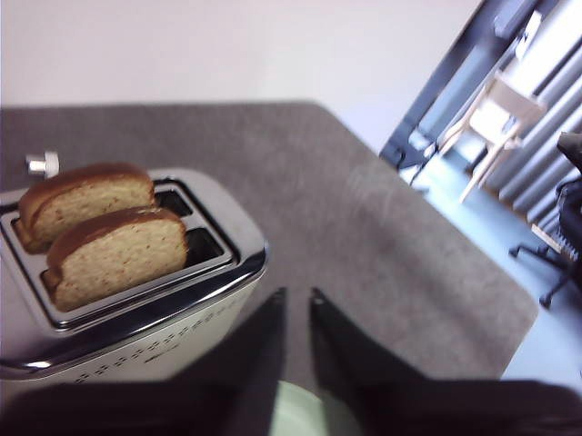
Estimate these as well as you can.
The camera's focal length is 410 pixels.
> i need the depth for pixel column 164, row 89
83.6 cm
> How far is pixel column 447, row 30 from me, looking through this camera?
144.1 cm
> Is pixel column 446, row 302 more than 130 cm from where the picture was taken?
Nope
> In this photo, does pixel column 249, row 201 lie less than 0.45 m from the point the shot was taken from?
Nope
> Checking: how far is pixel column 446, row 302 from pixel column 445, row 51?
113.6 cm
